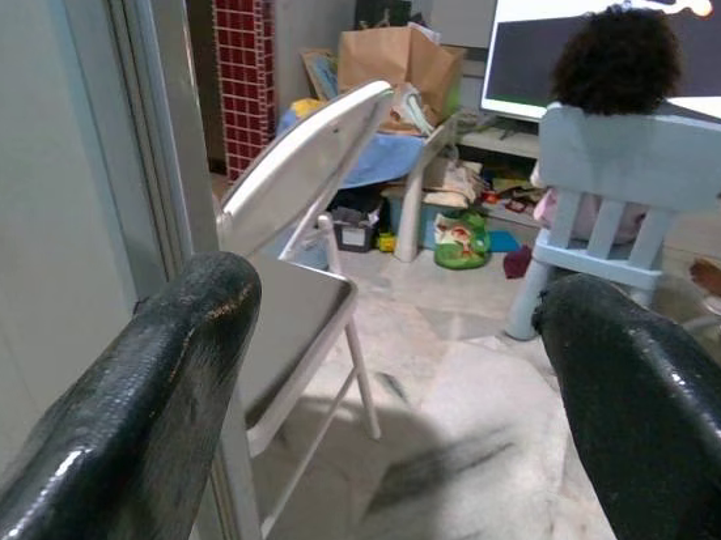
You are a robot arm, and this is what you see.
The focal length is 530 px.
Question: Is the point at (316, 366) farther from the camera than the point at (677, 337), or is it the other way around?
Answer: I'd go with the point at (316, 366).

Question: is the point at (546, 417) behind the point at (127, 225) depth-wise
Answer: yes

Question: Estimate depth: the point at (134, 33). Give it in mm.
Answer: It's 208 millimeters away.

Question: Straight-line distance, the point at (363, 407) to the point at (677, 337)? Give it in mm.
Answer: roughly 1114 millimeters

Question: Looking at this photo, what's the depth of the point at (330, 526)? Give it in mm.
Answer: Roughly 918 millimeters from the viewpoint.

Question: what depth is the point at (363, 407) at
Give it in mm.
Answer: About 1147 millimeters.

